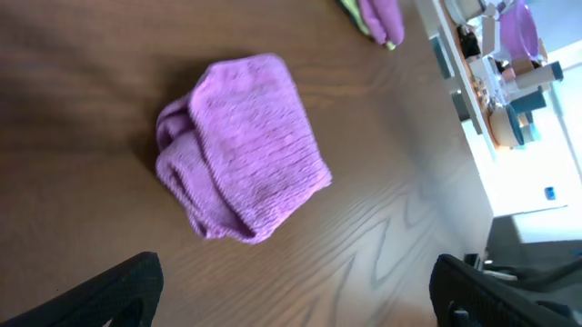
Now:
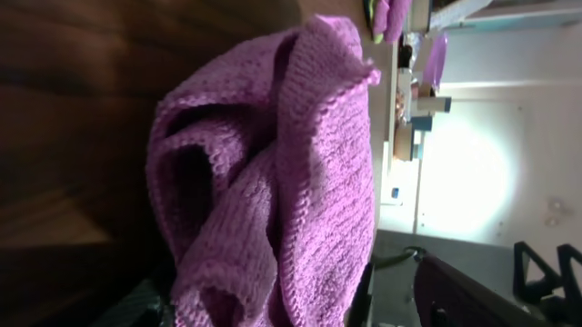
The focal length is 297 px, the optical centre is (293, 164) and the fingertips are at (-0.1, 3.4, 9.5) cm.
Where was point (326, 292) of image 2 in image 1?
[260, 193]
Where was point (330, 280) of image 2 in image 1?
[265, 189]
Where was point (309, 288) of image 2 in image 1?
[247, 189]
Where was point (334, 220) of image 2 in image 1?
[265, 158]
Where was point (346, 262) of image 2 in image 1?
[282, 182]
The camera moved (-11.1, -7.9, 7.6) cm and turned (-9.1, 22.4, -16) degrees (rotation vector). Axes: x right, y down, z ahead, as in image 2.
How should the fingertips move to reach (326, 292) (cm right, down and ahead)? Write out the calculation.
Same point in image 1: (260, 193)
Lens distortion: small
Without the rotation = (260, 193) rotated by (9.1, -22.4, 16) degrees = (131, 117)
Disparity in x = 131 - 326 = -195 px
Pixels from centre = 131 - 293 = -162 px
Depth = (focal length * move right - pixels from centre * move ahead) / disparity = (297 * (-11.1) - (-162) * 7.6) / (-195) = (-3296.7 - (-1231.2)) / (-195) = -2065.5 / (-195) = 10.6 cm
Right of the camera = (x - centre x) * depth / focal length = (326 - 293) * 10.6 / 297 = 1.2 cm
Down from the camera = (y - centre y) * depth / focal length = (292 - 164) * 10.6 / 297 = 4.6 cm
From the fingertips = (right, down, depth) - fingertips = (1.2, 4.6, 10.6) - (-0.1, 3.4, 9.5) = (1.3, 1.2, 1.1) cm
Between the fingers? maybe
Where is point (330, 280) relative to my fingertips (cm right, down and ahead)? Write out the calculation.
Same point in image 1: (265, 189)
Lens distortion: small
Without the rotation = (265, 189) rotated by (9.1, -22.4, 16) degrees = (138, 114)
Disparity in x = 138 - 330 = -192 px
Pixels from centre = 138 - 293 = -155 px
Depth = (focal length * move right - pixels from centre * move ahead) / disparity = (297 * (-11.1) - (-155) * 7.6) / (-192) = (-3296.7 - (-1178)) / (-192) = -2118.7 / (-192) = 11.0 cm
Right of the camera = (x - centre x) * depth / focal length = (330 - 293) * 11.0 / 297 = 1.4 cm
Down from the camera = (y - centre y) * depth / focal length = (280 - 164) * 11.0 / 297 = 4.3 cm
From the fingertips = (right, down, depth) - fingertips = (1.4, 4.3, 11.0) - (-0.1, 3.4, 9.5) = (1.5, 0.9, 1.5) cm
Between the fingers? maybe
